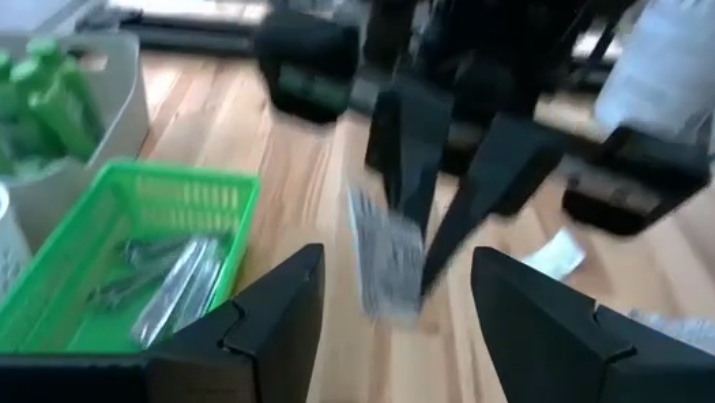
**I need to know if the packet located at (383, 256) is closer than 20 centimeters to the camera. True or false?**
true

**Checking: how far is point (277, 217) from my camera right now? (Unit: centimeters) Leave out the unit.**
37

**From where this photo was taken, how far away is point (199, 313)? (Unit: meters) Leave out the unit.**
0.28

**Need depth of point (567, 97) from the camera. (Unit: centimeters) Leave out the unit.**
55

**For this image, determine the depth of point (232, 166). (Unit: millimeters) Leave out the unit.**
409

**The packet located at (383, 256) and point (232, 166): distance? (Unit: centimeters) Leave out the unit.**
32

